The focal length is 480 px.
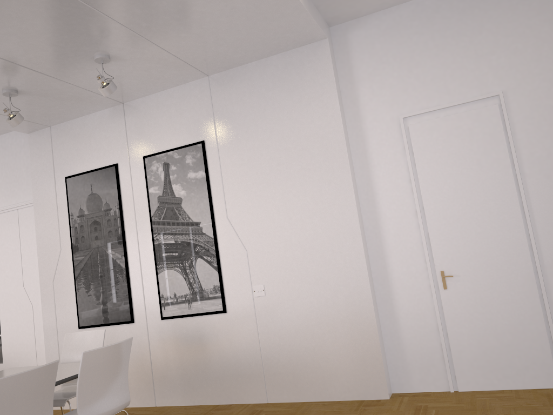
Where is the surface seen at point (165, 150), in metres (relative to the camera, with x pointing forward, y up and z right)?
(5.19, 0.51, -1.20)

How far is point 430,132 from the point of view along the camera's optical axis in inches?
169

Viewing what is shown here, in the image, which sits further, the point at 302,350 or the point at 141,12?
the point at 302,350

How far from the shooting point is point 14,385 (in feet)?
8.24

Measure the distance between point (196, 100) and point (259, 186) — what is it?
3.91 feet

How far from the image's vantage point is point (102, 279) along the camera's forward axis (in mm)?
5370

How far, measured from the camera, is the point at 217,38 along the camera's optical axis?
425cm

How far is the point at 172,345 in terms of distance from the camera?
16.4 feet

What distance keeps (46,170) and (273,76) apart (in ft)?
10.2

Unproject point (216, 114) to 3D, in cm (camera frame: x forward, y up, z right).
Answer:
(497, 86, -63)

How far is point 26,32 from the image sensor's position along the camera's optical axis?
12.1ft

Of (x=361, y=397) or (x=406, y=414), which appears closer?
(x=406, y=414)

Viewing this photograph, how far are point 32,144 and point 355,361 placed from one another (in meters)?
4.61

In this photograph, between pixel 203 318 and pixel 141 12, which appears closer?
pixel 141 12

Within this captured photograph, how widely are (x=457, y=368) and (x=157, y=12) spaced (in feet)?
12.5

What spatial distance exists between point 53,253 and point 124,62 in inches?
102

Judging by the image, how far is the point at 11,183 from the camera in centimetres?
627

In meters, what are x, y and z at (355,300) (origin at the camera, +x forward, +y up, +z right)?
(4.29, -0.92, 0.71)

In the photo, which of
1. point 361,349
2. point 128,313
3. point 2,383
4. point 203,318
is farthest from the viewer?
point 128,313

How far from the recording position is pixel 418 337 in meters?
4.23

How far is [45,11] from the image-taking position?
11.4 ft

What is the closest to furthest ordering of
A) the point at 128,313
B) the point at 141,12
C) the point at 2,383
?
the point at 2,383, the point at 141,12, the point at 128,313

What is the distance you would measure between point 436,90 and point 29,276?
525cm
